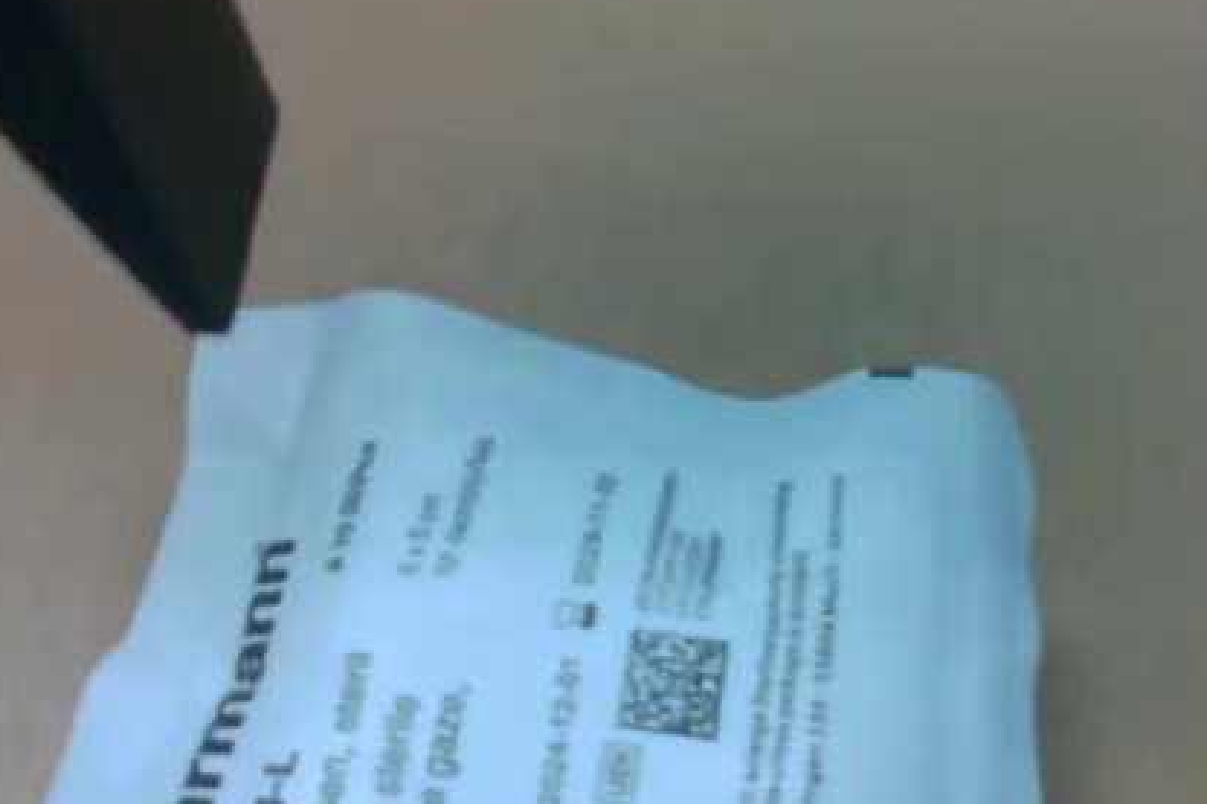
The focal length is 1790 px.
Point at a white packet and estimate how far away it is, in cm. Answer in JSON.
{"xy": [555, 683], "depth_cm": 14.3}
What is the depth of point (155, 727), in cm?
15.3
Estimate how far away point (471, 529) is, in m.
0.15
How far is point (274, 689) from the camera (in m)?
0.15
